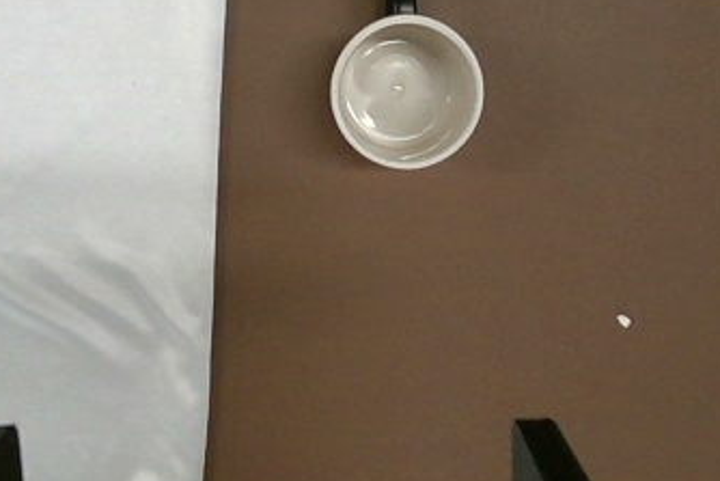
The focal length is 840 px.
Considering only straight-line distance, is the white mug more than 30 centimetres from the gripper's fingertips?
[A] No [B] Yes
[B]
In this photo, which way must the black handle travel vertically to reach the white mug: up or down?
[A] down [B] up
[A]
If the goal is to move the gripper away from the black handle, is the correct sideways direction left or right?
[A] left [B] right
[A]
